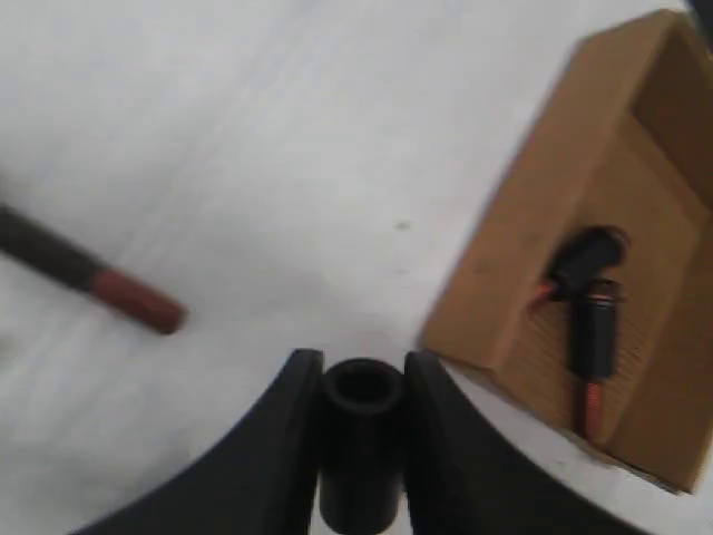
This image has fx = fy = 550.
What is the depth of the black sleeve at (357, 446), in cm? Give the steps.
Actual size ≈ 1.5 cm
Edges: (325, 445), (400, 448)
Apparent size = √((400 - 325)² + (448 - 445)²) = 75 px
Distance from the camera = focal length · actual size / apparent size = 550 · 1.5 / 75 = 11.0 cm
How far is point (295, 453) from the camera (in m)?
0.079
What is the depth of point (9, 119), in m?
0.141
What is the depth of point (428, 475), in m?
0.087
